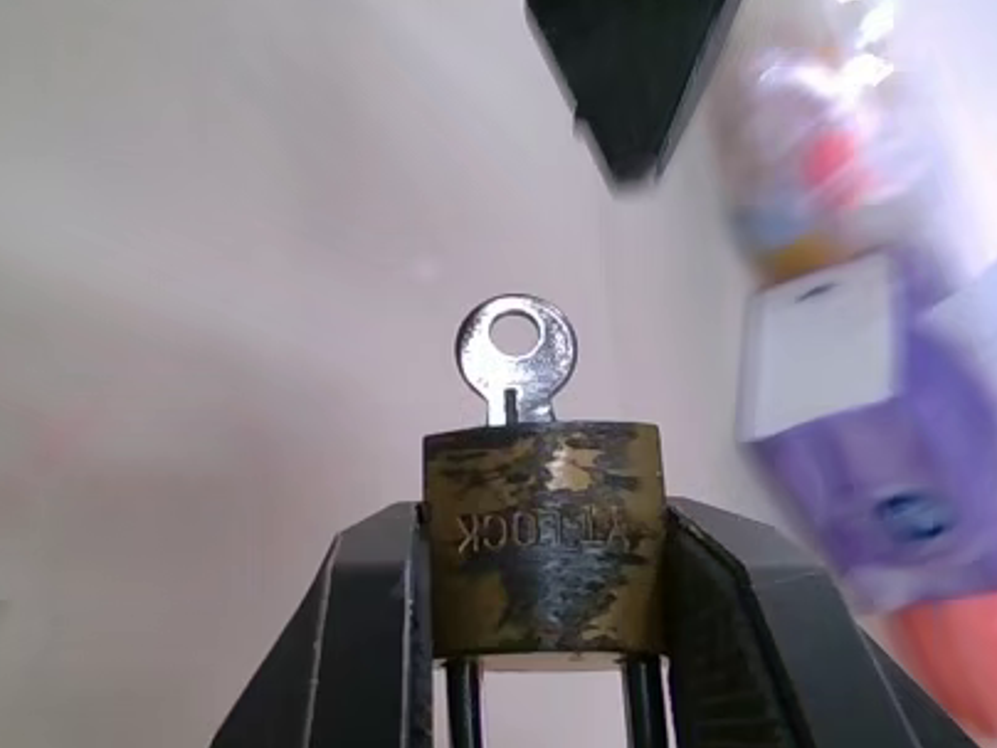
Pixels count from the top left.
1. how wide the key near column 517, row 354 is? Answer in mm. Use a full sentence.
The physical width of the key near column 517, row 354 comes out to 12 mm.
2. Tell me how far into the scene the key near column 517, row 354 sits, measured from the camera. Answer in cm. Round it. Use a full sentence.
The range from the camera to the key near column 517, row 354 is 10 cm.
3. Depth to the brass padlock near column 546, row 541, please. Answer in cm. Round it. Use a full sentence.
Measured from the camera, the brass padlock near column 546, row 541 is 9 cm away.
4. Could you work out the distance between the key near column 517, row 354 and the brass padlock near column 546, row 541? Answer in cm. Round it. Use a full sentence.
The direct distance between the key near column 517, row 354 and the brass padlock near column 546, row 541 works out to 2 cm.
